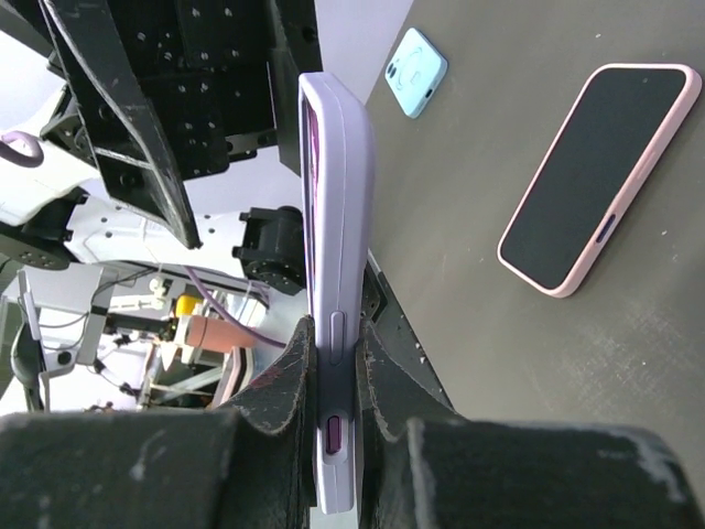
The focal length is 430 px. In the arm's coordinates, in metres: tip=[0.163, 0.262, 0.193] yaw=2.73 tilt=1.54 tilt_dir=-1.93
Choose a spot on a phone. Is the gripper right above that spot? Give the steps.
Phone: pixel (630, 109)
Where the gripper would land: (644, 410)
Error right in the image ≈ 0.071 m, ignoring height (the point only appears left of the landing spot because of the viewpoint)
Error up in the image ≈ 0.160 m
Image right, in the arm's axes = (cos(yaw), sin(yaw)) = (cos(2.73), sin(2.73)) = (-0.916, 0.400)
Image up, in the arm's axes = (-sin(yaw), cos(yaw)) = (-0.400, -0.916)
Move = error right × image right + error up × image up = 0.071 × (-0.916, 0.400) + 0.160 × (-0.400, -0.916) = (-0.129, -0.118) m
Goal = tip + move = (0.163, 0.262) + (-0.129, -0.118) = (0.034, 0.144) m
Distance to move = √((-0.129)² + (-0.118)²) = 0.175 m
Lined up (within 0.02 m)? 0.175 ≥ 0.02, so no
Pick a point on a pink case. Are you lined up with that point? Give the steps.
Pink case: pixel (681, 107)
Where the gripper would land: (644, 410)
Error right in the image ≈ 0.090 m
Error up in the image ≈ 0.140 m
Image right, in the arm's axes = (cos(yaw), sin(yaw)) = (cos(2.73), sin(2.73)) = (-0.916, 0.400)
Image up, in the arm's axes = (-sin(yaw), cos(yaw)) = (-0.400, -0.916)
Move = error right × image right + error up × image up = 0.090 × (-0.916, 0.400) + 0.140 × (-0.400, -0.916) = (-0.138, -0.092) m
Goal = tip + move = (0.163, 0.262) + (-0.138, -0.092) = (0.025, 0.170) m
Distance to move = √((-0.138)² + (-0.092)²) = 0.166 m
Lined up (within 0.02 m)? 0.166 ≥ 0.02, so no
